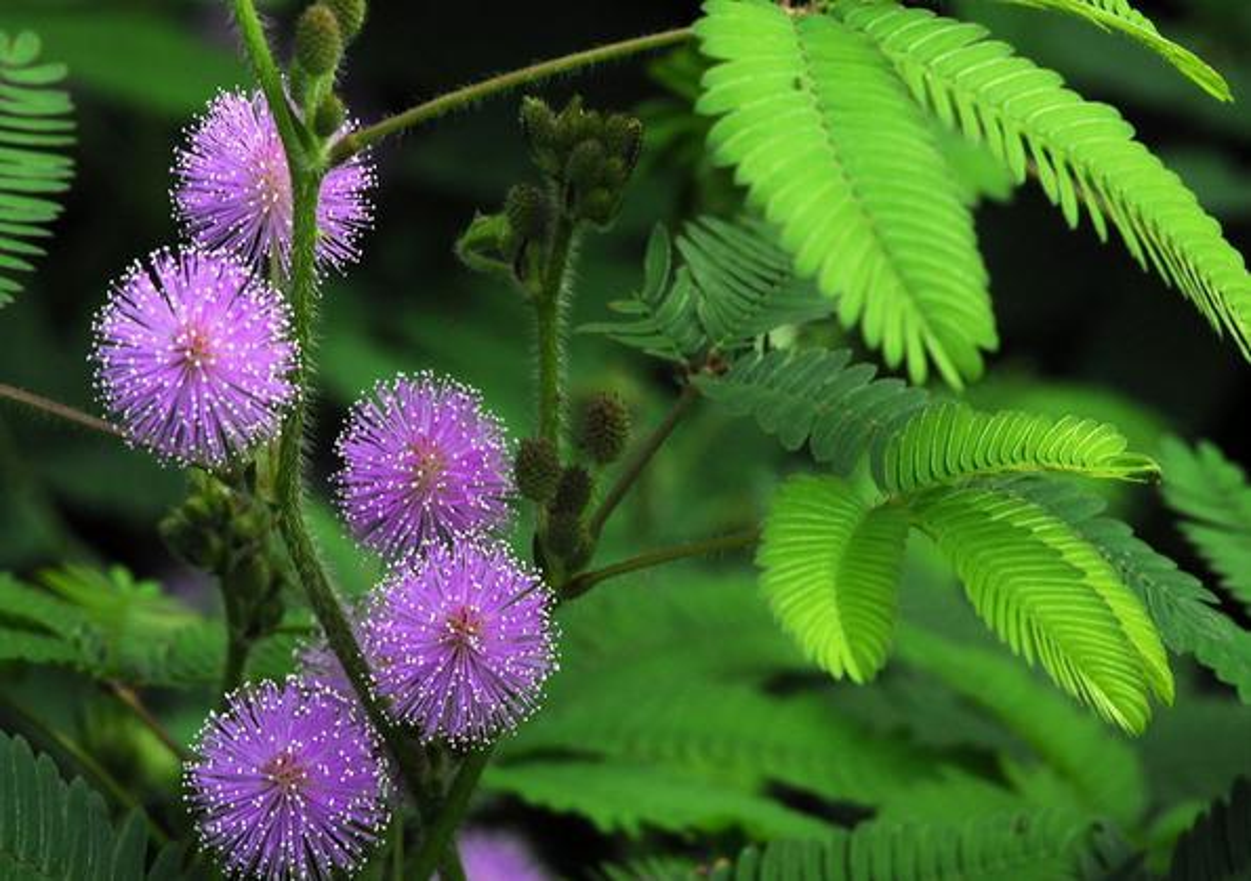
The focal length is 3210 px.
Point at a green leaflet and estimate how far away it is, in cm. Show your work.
Pixel: (1001, 448)
Edges: (886, 448), (1146, 457)
Apparent span = sqrt((1146 - 886)^2 + (457 - 448)^2) = 260 px
Physical span ≈ 2.5 cm
Depth = focal length * physical span / apparent span = 3210 * 2.5 / 260 = 30.9 cm
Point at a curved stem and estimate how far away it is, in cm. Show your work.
Pixel: (503, 87)
Edges: (331, 150), (688, 28)
Apparent span = sqrt((688 - 331)^2 + (150 - 28)^2) = 377 px
Physical span ≈ 3.6 cm
Depth = focal length * physical span / apparent span = 3210 * 3.6 / 377 = 30.7 cm
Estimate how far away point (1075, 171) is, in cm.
30.0
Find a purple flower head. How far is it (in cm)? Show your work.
Pixel: (194, 356)
Edges: (154, 255), (234, 455)
Apparent span = sqrt((234 - 154)^2 + (455 - 255)^2) = 215 px
Physical span ≈ 2.0 cm
Depth = focal length * physical span / apparent span = 3210 * 2.0 / 215 = 29.9 cm
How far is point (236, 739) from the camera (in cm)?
31.4
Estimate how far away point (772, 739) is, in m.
0.450
